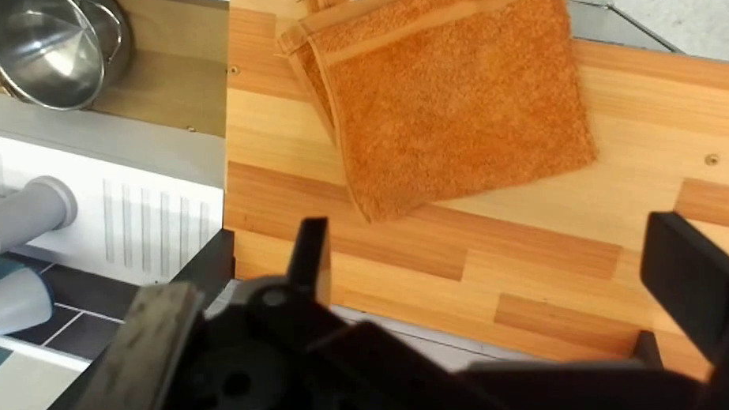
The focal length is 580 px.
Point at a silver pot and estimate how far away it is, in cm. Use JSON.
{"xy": [56, 31], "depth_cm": 53.8}
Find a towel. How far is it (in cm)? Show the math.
Location: (431, 62)
Opposite edges: (311, 100), (570, 30)
Apparent size = √((570 − 311)² + (100 − 30)²) = 268 px
Real size ≈ 17.9 cm
Distance = focal length × real size ÷ apparent size = 580 × 17.9 ÷ 268 = 38.7 cm
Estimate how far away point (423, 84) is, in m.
0.389
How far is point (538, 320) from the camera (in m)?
0.446
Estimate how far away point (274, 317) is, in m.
0.107
